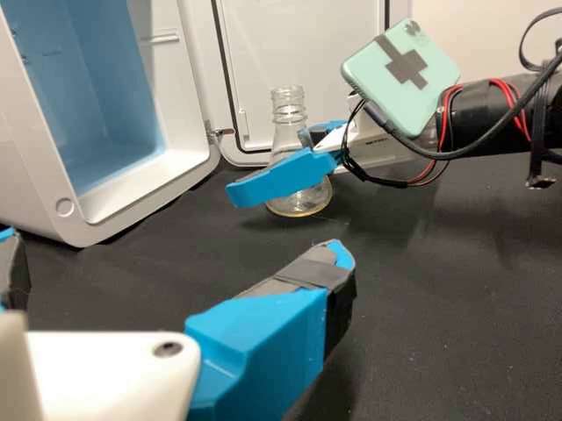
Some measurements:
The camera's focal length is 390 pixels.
- What's the length of the vector from point (245, 32) to point (165, 310), in centimetres? A rough figure will do.
- 35 cm
- For this image, determine the depth of point (287, 74). (Unit: centimetres) A rough figure will do.
- 51 cm
- what is distance of point (55, 26) to the camera
(Unit: centimetres) A rough figure will do.
- 55 cm
- Which is the more distant of point (165, 310) and point (245, 32)?
- point (245, 32)
